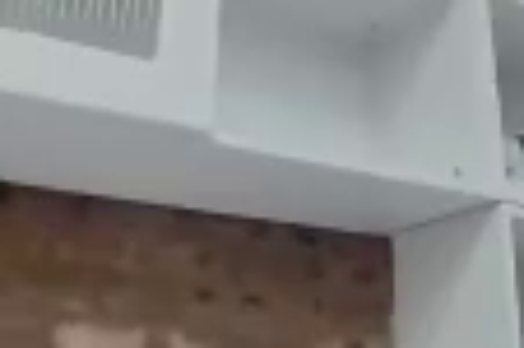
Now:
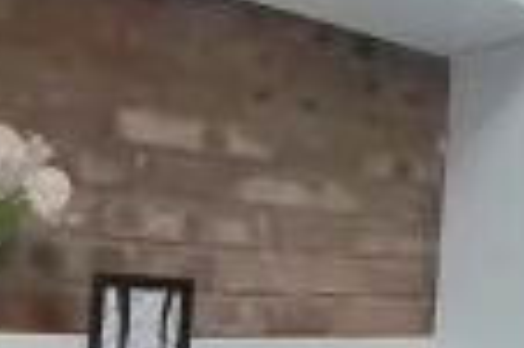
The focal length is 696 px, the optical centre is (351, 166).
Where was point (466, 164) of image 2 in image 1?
[415, 344]
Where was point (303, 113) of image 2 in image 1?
[246, 309]
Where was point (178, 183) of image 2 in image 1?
out of view
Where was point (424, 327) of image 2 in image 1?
out of view
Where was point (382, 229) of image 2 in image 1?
out of view
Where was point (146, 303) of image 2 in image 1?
out of view
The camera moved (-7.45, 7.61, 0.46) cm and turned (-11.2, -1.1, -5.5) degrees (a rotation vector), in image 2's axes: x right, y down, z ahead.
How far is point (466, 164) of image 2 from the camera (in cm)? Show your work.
Match in image 1: (415, 344)
Lens distortion: small
Without the rotation = (415, 344) rotated by (11.2, 1.1, 5.5) degrees = (416, 210)
Shift in x = 416 − 466 = -50 px
Pixels from centre = 416 − 351 = 65 px
Depth = (focal length × move right − pixels from centre × move ahead) / shift = (696 × (-7.45) − 65 × 0.46) / (-50) = (-5185.2 − 29.9) / (-50) = -5215.1 / (-50) = 104.3 cm
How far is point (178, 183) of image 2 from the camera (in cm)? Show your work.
Match in image 1: out of view, so can't triangulate
Estimated depth ≈ 91.0 cm
